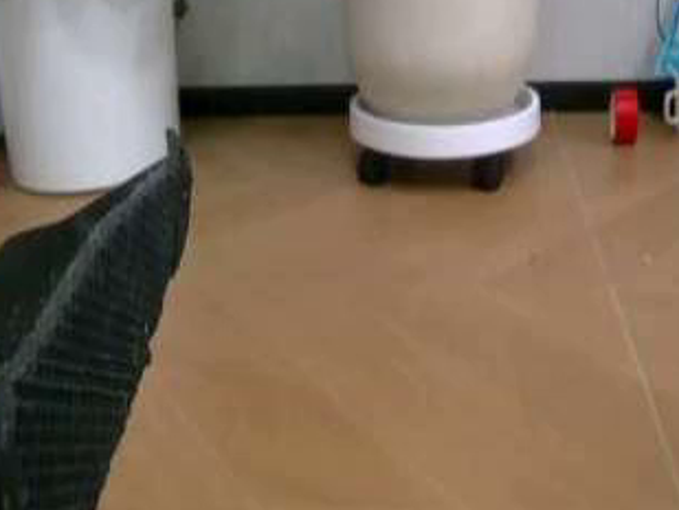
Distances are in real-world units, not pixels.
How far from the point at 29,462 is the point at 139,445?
0.763 metres

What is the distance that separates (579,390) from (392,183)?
0.668m

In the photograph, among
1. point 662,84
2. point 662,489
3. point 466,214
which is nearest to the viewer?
point 662,489

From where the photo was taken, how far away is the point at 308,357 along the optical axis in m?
0.928

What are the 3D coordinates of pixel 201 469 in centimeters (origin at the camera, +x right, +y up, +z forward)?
(-13.9, -16.5, 76.9)

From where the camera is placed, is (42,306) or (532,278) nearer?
(42,306)

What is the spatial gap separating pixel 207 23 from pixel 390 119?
748 millimetres

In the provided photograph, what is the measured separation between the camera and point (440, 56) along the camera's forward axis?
49.60 inches

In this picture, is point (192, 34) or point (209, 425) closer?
point (209, 425)

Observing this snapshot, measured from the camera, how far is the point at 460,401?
822 mm

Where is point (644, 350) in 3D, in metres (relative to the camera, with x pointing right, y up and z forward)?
(0.389, -0.092, 0.868)

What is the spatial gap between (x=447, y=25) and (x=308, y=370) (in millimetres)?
585

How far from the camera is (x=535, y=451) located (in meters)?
0.739

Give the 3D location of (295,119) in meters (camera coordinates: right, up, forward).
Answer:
(-0.108, 0.267, 1.858)

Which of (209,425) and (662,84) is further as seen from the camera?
(662,84)

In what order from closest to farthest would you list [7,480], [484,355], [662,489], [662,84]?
1. [7,480]
2. [662,489]
3. [484,355]
4. [662,84]

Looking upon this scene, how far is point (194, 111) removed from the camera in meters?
1.951

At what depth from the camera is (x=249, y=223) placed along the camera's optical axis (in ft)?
4.310

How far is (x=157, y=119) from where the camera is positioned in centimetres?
154.6

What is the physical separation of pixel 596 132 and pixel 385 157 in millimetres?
542

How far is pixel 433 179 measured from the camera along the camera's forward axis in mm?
1434

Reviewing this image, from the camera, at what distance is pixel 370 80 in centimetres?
136.1
